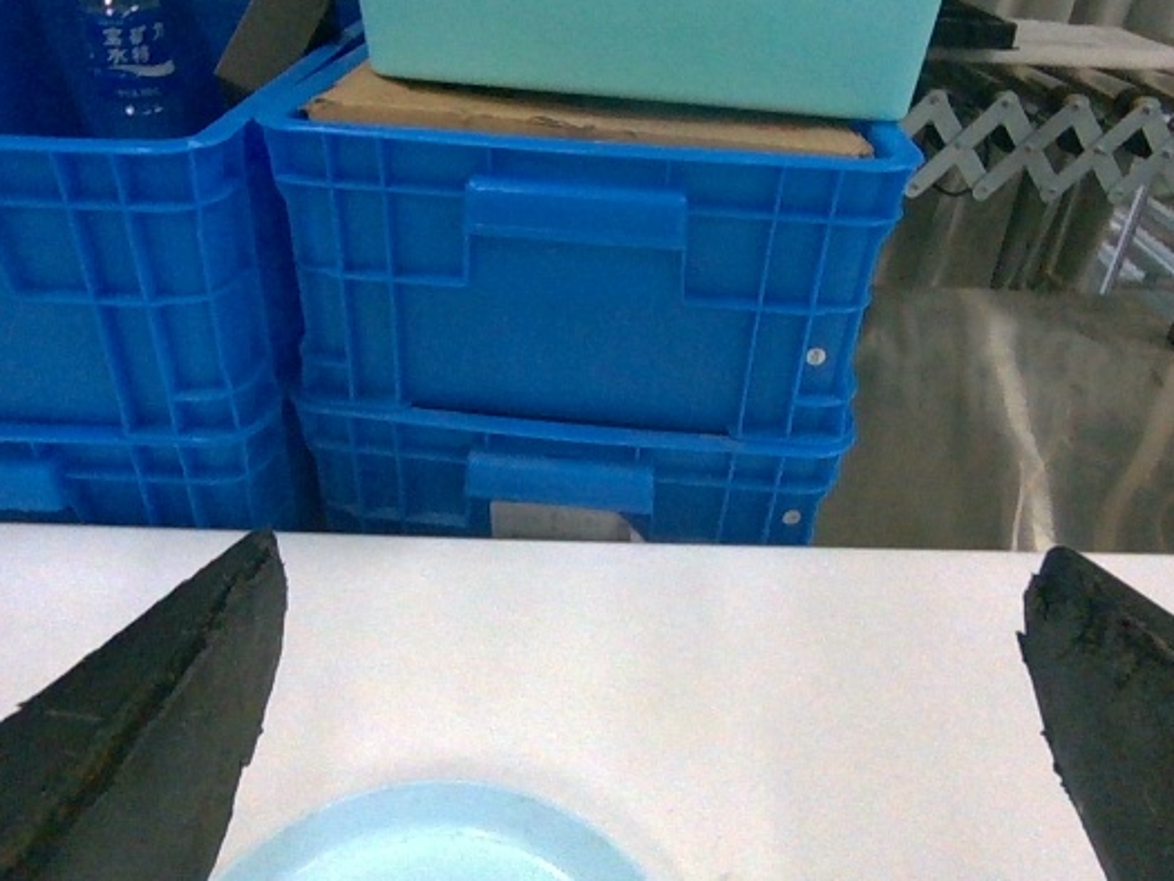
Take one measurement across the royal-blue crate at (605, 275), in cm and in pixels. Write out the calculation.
True span ≈ 28.4 cm
Opposite edges: (299, 269), (869, 281)
Span in the image = √((869 - 299)² + (281 - 269)²) = 570 px
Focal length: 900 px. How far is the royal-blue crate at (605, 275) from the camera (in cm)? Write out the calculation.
Depth = focal length · true span / span in the image = 900 · 28.4 / 570 = 44.8 cm
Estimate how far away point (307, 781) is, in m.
0.355
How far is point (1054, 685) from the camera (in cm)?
9.3
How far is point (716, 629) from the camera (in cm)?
43.4
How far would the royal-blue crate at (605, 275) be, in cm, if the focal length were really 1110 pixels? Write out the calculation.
Depth = focal length · true span / span in the image = 1110 · 28.4 / 570 = 55.3 cm
